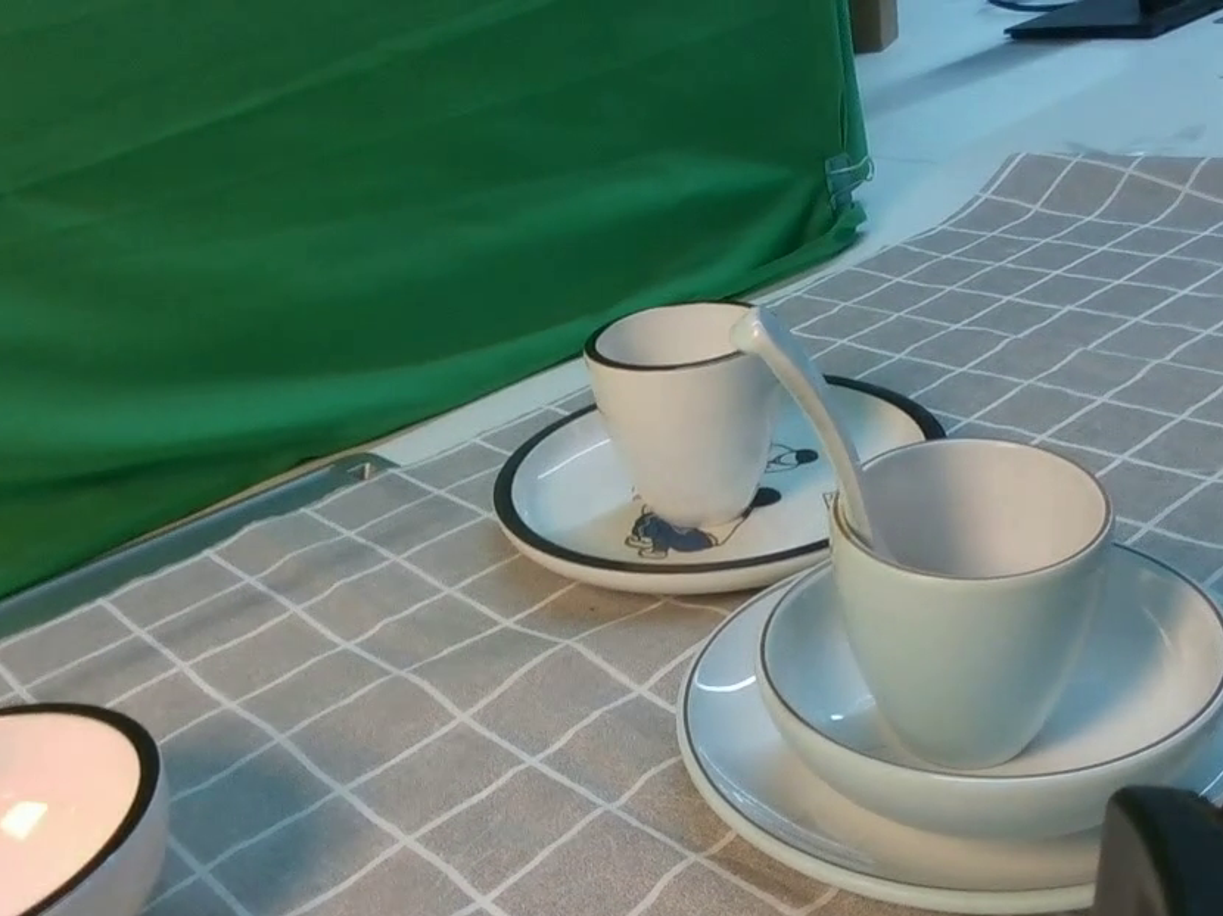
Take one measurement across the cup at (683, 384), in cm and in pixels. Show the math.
Actual size ~ 9.3 cm
Edges: (656, 308), (732, 520)
Size in the image = sqrt((732 - 656)**2 + (520 - 308)**2) = 225 px
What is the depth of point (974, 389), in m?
0.649
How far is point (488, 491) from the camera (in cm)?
61.0
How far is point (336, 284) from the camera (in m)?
0.657
